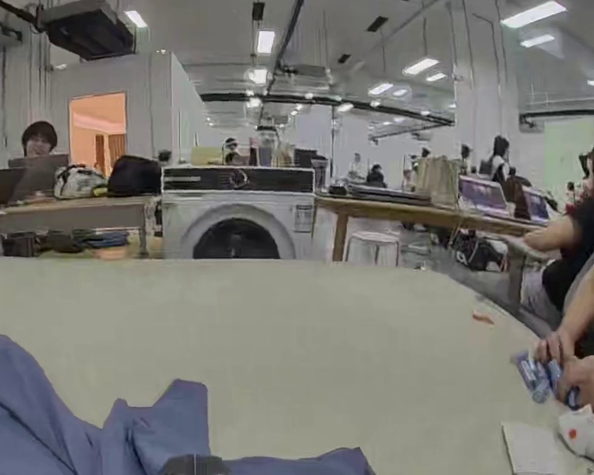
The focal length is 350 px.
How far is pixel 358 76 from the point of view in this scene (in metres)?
8.43

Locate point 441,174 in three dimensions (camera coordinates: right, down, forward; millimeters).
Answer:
(624, -281, 1441)

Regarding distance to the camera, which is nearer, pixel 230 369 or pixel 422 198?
pixel 230 369

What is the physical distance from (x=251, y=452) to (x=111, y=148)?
6.57m

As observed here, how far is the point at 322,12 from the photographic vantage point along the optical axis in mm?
7793

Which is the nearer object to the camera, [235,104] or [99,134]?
[99,134]

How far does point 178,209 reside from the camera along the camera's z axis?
1.28 metres

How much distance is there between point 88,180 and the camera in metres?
1.25

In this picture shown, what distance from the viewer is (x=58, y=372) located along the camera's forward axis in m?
0.35

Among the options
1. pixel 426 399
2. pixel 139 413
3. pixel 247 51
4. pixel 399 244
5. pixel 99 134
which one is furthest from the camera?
pixel 247 51

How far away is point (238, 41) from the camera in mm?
7474

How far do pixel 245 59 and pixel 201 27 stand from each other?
1262mm

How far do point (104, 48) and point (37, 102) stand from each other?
1.52m

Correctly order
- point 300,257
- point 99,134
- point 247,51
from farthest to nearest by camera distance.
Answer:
1. point 247,51
2. point 99,134
3. point 300,257

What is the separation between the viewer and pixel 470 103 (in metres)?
5.88

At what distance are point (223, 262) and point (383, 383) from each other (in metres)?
0.69

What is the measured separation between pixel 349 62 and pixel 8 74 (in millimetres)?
7449

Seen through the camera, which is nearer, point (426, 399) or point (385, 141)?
point (426, 399)

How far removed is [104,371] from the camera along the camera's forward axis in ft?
1.22

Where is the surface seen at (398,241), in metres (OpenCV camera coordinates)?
(0.708, 0.007, 2.425)

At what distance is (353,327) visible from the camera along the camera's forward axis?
1.999 ft

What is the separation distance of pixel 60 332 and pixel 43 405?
23.0 centimetres

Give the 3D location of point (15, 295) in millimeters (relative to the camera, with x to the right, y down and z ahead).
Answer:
(-615, 108, 588)
